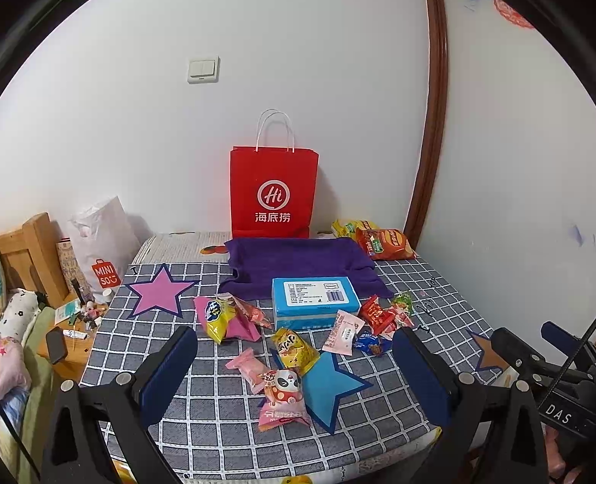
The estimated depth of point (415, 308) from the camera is 18.9 inches.
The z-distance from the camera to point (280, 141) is 26.1 inches.
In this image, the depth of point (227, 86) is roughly 21.4 inches.
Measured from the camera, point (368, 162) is 30.0 inches away.
